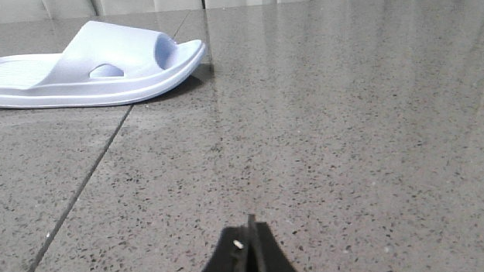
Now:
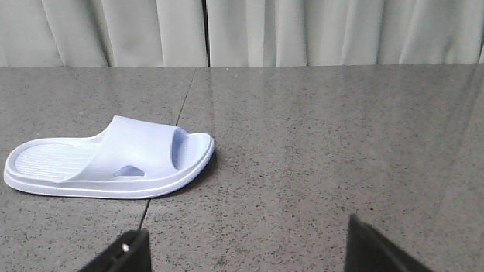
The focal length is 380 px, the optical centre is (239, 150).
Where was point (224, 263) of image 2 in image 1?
[219, 150]
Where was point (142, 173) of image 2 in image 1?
[122, 73]
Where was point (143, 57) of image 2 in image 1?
[133, 3]
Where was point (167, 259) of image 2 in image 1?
[150, 150]
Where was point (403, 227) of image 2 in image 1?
[435, 106]
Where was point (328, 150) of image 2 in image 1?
[339, 55]
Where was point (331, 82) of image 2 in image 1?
[338, 9]
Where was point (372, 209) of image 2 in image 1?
[395, 95]
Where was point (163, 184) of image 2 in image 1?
[147, 85]
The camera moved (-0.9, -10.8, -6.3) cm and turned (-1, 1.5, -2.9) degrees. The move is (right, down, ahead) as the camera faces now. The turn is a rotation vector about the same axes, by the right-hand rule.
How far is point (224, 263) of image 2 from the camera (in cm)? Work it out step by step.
In image 1: (219, 150)
Lens distortion: small
Without the rotation = (219, 150) rotated by (1, -1.5, 2.9) degrees = (209, 142)
Disparity in y = 142 - 263 = -121 px
Pixels from centre = 142 - 150 = -8 px
Depth = (focal length * move down - pixels from centre * move ahead) / disparity = (380 * (-10.8) - (-8) * (-6.3)) / (-121) = (-4104 - 50.4) / (-121) = -4154.4 / (-121) = 34.3 cm
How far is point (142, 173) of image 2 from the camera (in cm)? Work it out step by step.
In image 1: (122, 73)
Lens distortion: small
Without the rotation = (122, 73) rotated by (1, -1.5, 2.9) degrees = (115, 59)
Disparity in y = 59 - 173 = -114 px
Pixels from centre = 59 - 150 = -91 px
Depth = (focal length * move down - pixels from centre * move ahead) / disparity = (380 * (-10.8) - (-91) * (-6.3)) / (-114) = (-4104 - 573.3) / (-114) = -4677.3 / (-114) = 41.0 cm
